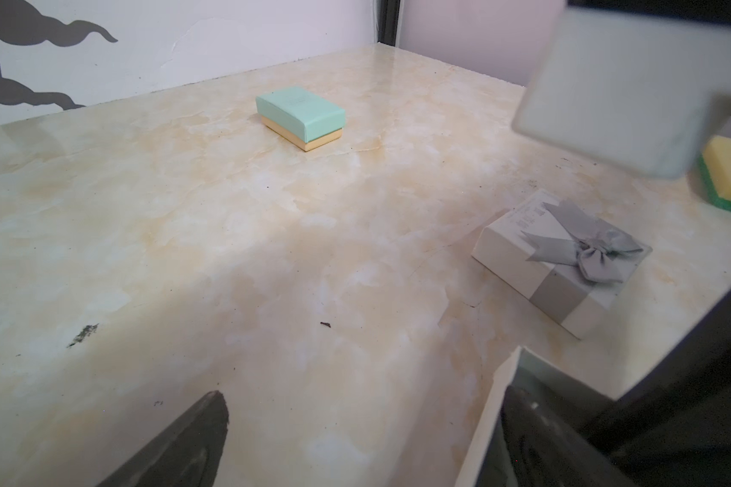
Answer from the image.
Should a centred tool travel towards or away from the right side of the frame to grab the box at (575, 300)?
Towards.
If a printed copy of the photo were rotated by 180 degrees once, where would the box at (575, 300) be, right or left?
Left.
If the grey bow at (601, 241) were moved to the opposite side of the gripper, would it then be to the right of the gripper from the camera's view?
No.
Suppose a grasp at the current spot misses the grey bow at (601, 241). Seen from the camera, which side of the grey bow at (601, 241) did the empty grasp land on, right or left?
Left.
